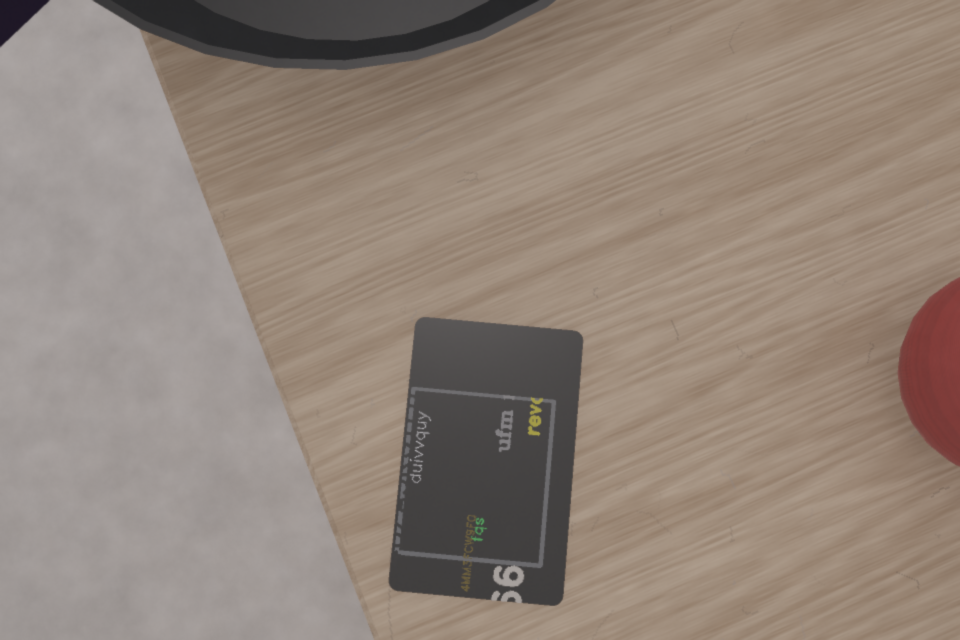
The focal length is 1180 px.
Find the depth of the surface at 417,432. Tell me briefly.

Around 37.2 cm.

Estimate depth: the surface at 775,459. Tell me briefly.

It's roughly 37.1 cm from the lens.

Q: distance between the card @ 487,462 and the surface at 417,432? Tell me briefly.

About 2.4 cm.

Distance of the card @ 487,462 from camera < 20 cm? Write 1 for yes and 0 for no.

0

